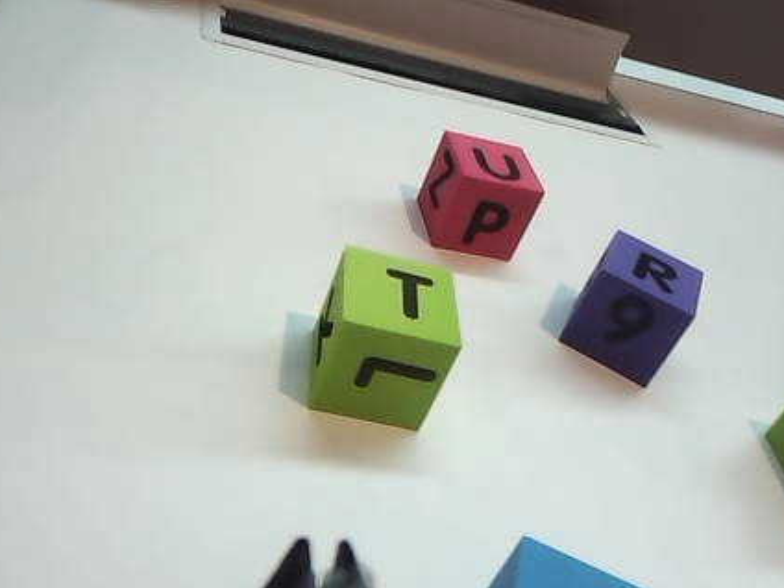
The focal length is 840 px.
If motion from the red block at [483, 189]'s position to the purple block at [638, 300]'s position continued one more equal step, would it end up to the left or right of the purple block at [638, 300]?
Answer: Right.
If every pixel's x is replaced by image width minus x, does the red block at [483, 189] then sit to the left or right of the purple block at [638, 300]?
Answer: Right.
